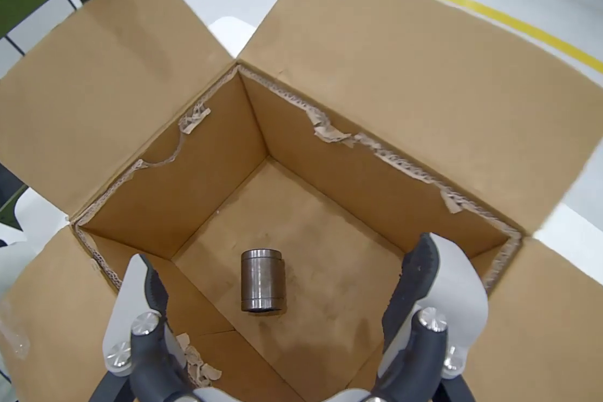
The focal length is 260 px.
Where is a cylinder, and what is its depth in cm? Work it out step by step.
Location: (262, 279)
Opposite edges: (240, 282), (285, 281)
Span in the image = √((285 - 240)² + (282 - 281)²) = 45 px
True span ≈ 5.3 cm
Depth = focal length · true span / span in the image = 260 · 5.3 / 45 = 30.6 cm
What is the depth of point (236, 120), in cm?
30.3
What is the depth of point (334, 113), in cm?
21.9
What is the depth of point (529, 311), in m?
0.154
